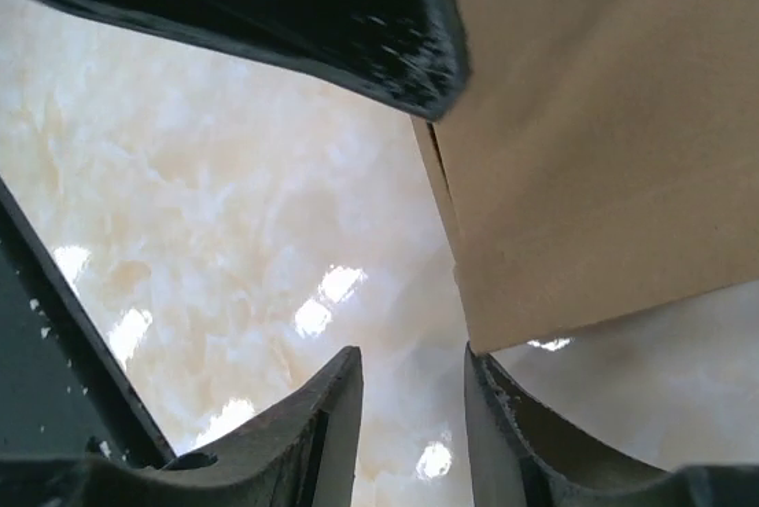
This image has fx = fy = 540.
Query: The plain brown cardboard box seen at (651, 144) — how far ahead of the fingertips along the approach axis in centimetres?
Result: 2.3
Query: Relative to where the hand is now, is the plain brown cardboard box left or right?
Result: right
